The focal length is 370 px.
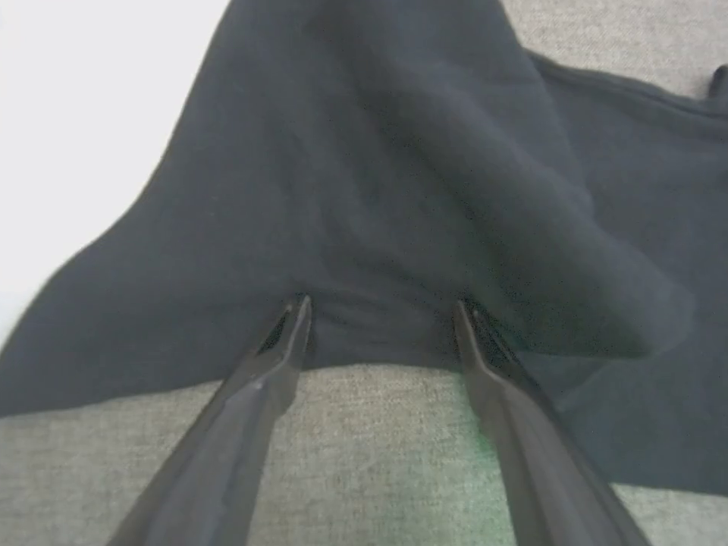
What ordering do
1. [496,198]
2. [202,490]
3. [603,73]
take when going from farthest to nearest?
[603,73] → [496,198] → [202,490]

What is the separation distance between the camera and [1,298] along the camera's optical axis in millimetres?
97

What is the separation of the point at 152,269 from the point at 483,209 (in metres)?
0.09

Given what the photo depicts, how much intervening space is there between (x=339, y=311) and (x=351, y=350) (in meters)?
0.01

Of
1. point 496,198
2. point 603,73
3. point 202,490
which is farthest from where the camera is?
point 603,73

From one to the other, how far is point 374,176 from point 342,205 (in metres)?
0.01

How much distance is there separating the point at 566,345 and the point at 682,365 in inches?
1.55

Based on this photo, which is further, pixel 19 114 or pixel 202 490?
pixel 19 114

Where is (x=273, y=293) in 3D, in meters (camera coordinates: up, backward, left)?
(-0.006, -0.102, 0.025)

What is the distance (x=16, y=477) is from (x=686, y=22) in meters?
0.25

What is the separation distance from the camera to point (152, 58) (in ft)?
0.36

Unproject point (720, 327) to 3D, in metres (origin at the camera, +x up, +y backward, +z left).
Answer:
(-0.016, -0.104, -0.103)

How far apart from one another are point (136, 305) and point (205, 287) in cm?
1.8

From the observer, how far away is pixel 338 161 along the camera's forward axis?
0.11m

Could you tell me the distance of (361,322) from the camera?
0.10 metres

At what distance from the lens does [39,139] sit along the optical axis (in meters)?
0.10

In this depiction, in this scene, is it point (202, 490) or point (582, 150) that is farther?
point (582, 150)

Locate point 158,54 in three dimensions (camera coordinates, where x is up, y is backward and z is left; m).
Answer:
(0.065, -0.109, 0.061)

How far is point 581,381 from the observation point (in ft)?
0.33

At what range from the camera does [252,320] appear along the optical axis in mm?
101

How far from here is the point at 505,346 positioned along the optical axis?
87mm

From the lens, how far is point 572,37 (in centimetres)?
12.5

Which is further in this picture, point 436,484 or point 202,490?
point 436,484
